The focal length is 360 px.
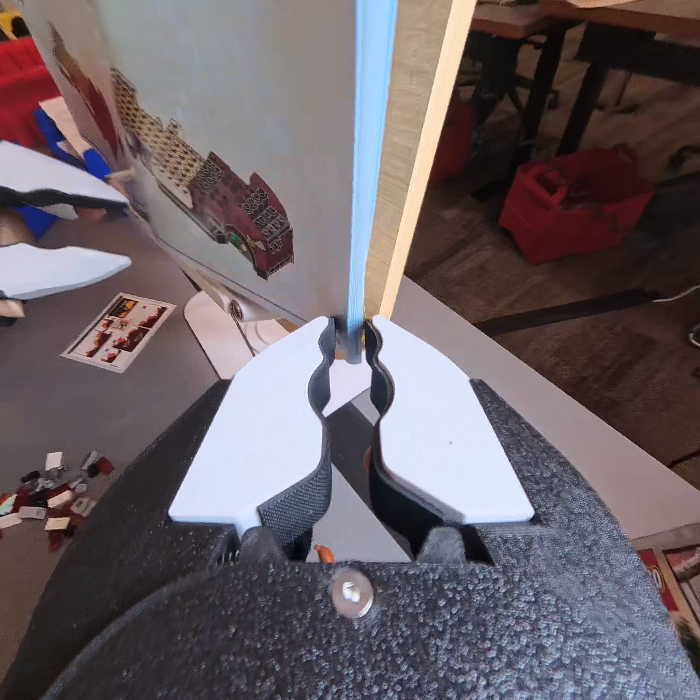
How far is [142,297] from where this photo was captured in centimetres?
43.3

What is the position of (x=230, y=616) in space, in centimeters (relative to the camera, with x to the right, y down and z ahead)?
(-1.6, 3.5, 4.8)

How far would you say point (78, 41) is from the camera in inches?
7.56

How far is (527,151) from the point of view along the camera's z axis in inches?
64.80

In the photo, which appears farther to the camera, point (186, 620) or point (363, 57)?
point (363, 57)

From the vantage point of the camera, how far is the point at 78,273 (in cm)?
18.5

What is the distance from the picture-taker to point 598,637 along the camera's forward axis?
0.151ft

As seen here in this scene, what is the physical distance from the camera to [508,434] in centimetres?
7.9

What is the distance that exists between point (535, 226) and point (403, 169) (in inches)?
57.43

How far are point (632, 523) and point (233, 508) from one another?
0.309 m

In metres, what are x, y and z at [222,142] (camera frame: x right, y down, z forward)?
(-0.051, -0.083, 0.141)

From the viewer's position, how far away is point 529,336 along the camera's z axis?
4.003ft

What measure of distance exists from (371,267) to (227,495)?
87 millimetres

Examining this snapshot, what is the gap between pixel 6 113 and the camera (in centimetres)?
59.9

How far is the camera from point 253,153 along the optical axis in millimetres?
132

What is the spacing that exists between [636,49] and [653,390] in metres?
0.978

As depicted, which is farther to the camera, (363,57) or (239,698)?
(363,57)

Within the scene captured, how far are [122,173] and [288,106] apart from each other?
0.174 metres

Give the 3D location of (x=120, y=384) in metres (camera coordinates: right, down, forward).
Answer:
(-0.232, 0.034, 0.363)

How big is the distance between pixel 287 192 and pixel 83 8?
15.4 cm
